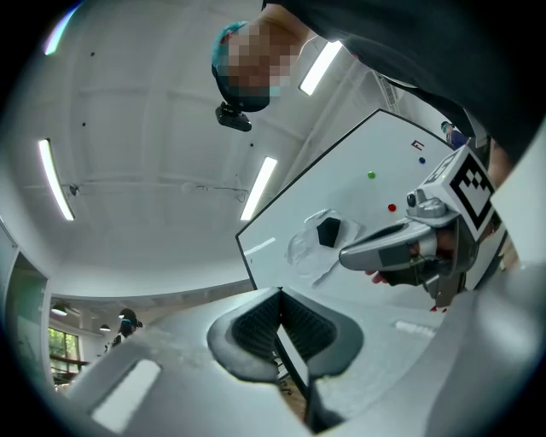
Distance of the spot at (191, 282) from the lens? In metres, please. approximately 2.318 metres
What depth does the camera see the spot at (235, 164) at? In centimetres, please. approximately 233.5 centimetres
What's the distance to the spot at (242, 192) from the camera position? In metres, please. approximately 2.174 metres
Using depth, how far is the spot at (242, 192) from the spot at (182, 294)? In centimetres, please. approximately 246.5 centimetres
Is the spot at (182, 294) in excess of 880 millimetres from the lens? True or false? true
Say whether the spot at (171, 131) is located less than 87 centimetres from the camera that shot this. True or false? false
